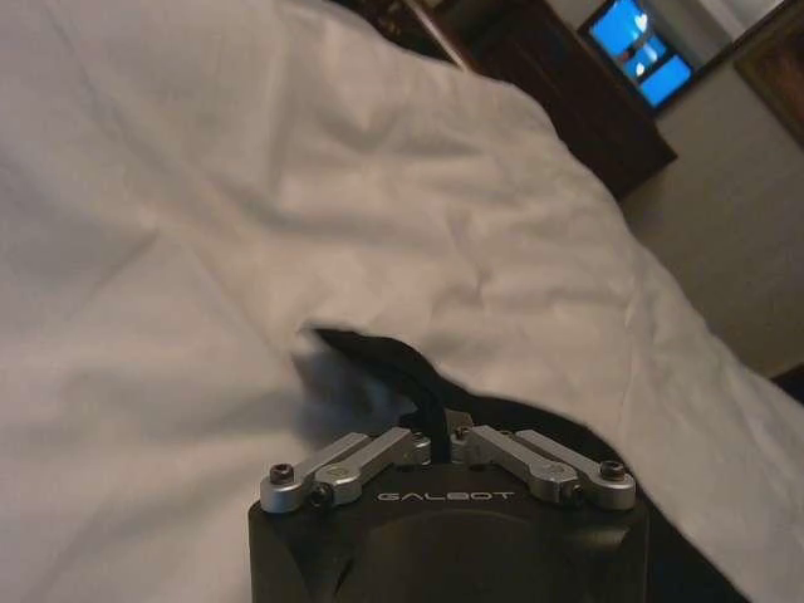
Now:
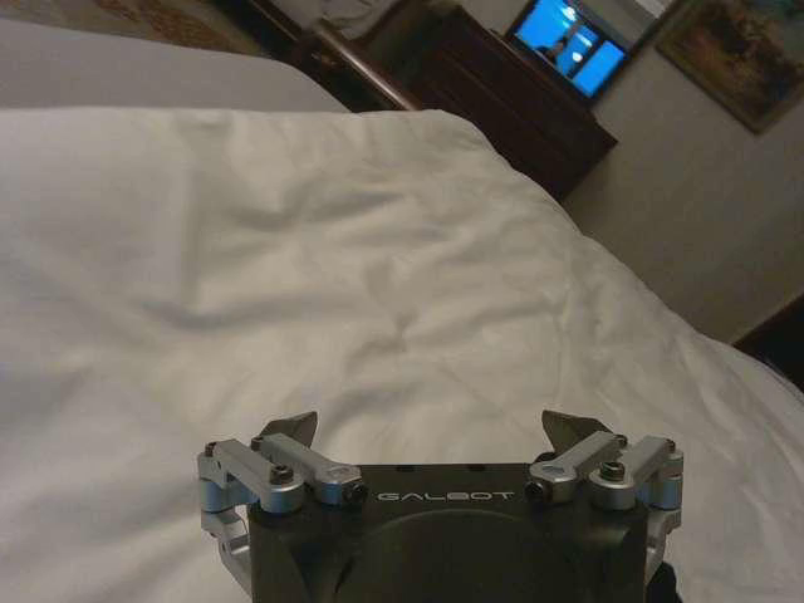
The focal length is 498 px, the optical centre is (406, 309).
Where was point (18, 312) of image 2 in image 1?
[90, 146]
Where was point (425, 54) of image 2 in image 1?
[493, 37]
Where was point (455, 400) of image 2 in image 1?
[535, 369]
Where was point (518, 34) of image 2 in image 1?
[591, 32]
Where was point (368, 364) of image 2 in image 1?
[452, 310]
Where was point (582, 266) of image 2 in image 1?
[640, 270]
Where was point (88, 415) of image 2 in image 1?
[155, 287]
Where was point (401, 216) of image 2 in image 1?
[480, 172]
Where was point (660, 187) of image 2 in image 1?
[711, 212]
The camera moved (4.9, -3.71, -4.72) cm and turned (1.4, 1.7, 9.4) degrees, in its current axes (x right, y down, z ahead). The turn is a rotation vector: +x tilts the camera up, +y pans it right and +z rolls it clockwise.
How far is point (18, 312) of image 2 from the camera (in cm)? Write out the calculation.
In image 1: (90, 146)
Lens distortion: small
Without the rotation = (90, 146) rotated by (-1.4, -1.7, -9.4) degrees = (49, 212)
Shift in y = 212 - 312 = -100 px
Pixels from centre = 212 - 309 = -97 px
Depth = (focal length · move down - pixels from centre · move ahead) / shift = (498 · (-3.71) - (-97) · (-4.72)) / (-100) = (-1847.58 - 457.84) / (-100) = -2305.42 / (-100) = 23.1 cm
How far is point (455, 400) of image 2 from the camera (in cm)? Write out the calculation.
In image 1: (535, 369)
Lens distortion: small
Without the rotation = (535, 369) rotated by (-1.4, -1.7, -9.4) degrees = (529, 360)
Shift in x = 529 - 455 = 74 px
Pixels from centre = 529 - 406 = 123 px
Depth = (focal length · move right - pixels from centre · move ahead) / shift = (498 · 4.9 - 123 · (-4.72)) / 74 = (2440.2 - (-580.56)) / 74 = 3020.76 / 74 = 40.8 cm
